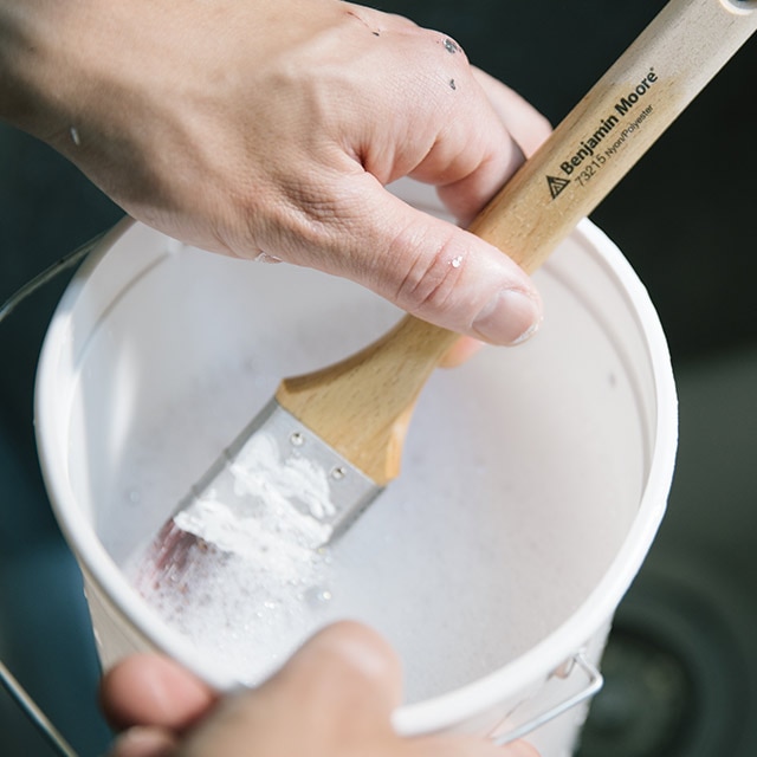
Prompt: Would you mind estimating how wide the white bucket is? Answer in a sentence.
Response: The real width of the white bucket is roughly 7.1 in.

